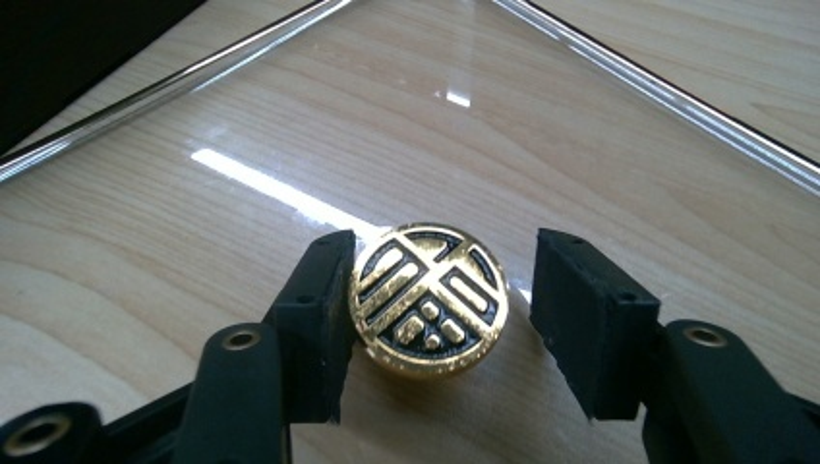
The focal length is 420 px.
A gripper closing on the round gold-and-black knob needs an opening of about 3 centimetres.
